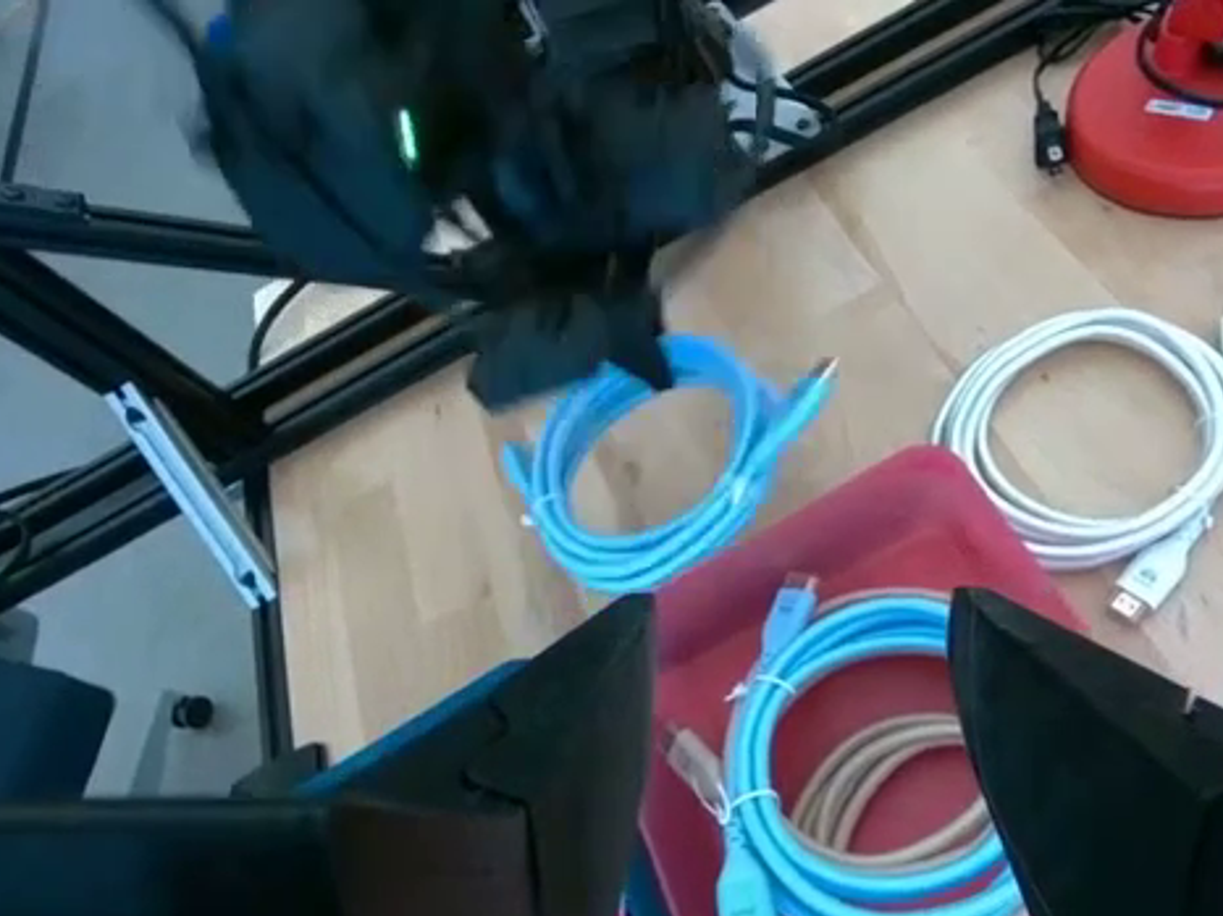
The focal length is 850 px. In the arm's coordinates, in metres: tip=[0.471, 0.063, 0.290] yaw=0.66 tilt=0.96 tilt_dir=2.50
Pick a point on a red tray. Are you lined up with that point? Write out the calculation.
Red tray: at (909, 528)
Where the gripper would land if lowered straight down: (1001, 879)
Gap right in the picture ≈ -0.018 m
Gap up in the picture ≈ 0.155 m
Picture right, in the arm's axes = (cos(yaw), sin(yaw)) = (cos(0.66), sin(0.66)) = (0.790, 0.613)
Picture up, in the arm's axes = (-sin(yaw), cos(yaw)) = (-0.613, 0.790)
Move = gap right × picture right + gap up × picture up = -0.018 × (0.790, 0.613) + 0.155 × (-0.613, 0.790) = (-0.109, 0.111) m
New position = tip + move = (0.471, 0.063) + (-0.109, 0.111) = (0.362, 0.174) m
Length of the move = √((-0.109)² + 0.111²) = 0.156 m
Lined up (within 0.02 m)? 0.156 ≥ 0.02, so no
